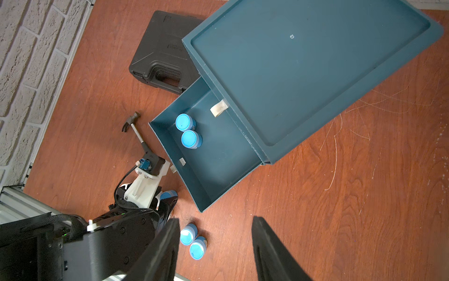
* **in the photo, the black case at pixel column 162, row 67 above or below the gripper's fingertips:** Above.
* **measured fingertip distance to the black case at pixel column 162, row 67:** 40.2cm.
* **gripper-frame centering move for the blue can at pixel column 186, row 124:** 6.9cm left, 3.3cm down.
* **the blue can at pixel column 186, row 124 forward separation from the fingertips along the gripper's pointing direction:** 24.1cm.
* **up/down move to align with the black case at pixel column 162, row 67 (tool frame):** 6.0cm up.
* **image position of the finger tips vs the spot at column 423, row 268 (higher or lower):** Higher.
